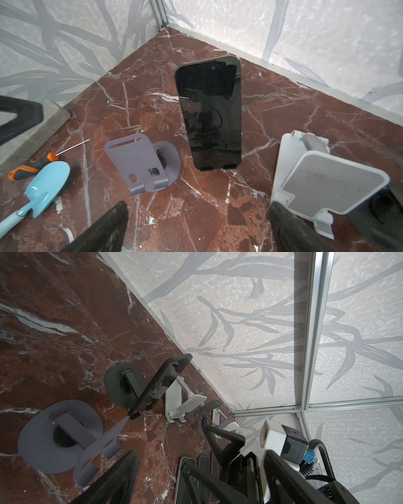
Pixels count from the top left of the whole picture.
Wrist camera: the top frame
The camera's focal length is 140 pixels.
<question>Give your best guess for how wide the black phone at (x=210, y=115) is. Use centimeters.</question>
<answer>7.1 cm</answer>
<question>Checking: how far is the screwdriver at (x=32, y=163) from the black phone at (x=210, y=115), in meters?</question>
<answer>0.370 m</answer>
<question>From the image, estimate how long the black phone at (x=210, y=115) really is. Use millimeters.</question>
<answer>147 mm</answer>
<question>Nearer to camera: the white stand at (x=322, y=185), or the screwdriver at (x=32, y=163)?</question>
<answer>The white stand</answer>
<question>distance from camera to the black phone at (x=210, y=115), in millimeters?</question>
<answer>174 mm</answer>
